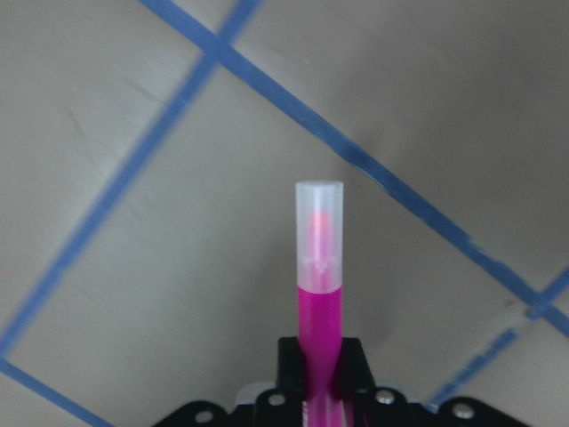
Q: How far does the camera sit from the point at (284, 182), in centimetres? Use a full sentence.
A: The point at (284, 182) lies at roughly 22.7 cm from the camera.
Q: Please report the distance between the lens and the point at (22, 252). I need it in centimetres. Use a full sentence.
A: The z-distance from the camera to the point at (22, 252) is 23.9 cm.
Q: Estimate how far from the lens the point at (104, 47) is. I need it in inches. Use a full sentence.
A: The z-distance from the camera to the point at (104, 47) is 8.0 in.
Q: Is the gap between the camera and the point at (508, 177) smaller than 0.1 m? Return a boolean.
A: False
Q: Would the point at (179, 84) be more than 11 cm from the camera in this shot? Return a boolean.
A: True
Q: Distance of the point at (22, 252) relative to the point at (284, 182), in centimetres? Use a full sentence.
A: In the real scene, the point at (284, 182) and the point at (22, 252) are separated by 15.7 cm, point to point.
